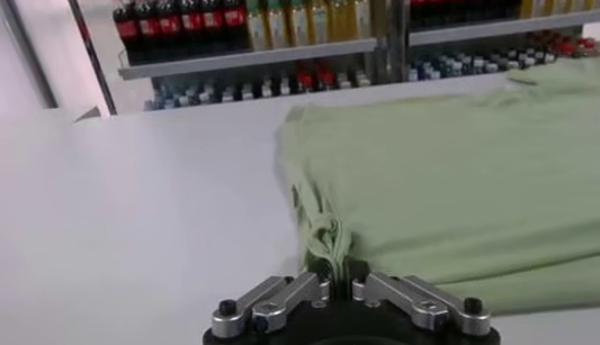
Looking from the camera, how much further away is the spot at (520, 107) than the spot at (161, 207)?
=> 93 mm
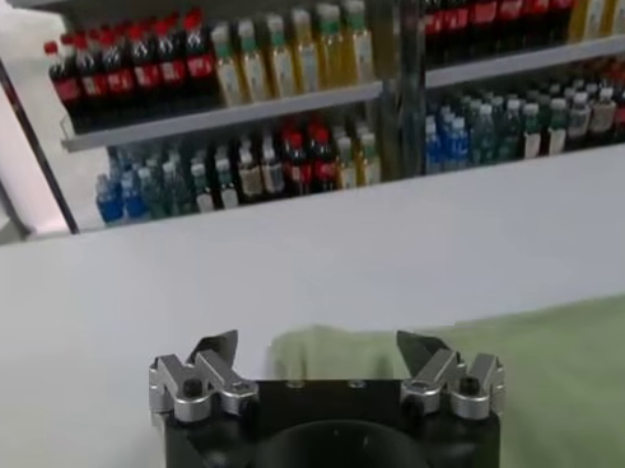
Looking from the camera, how much further away is the spot at (359, 150) than the shirt at pixel (572, 368)?
=> 1038 mm
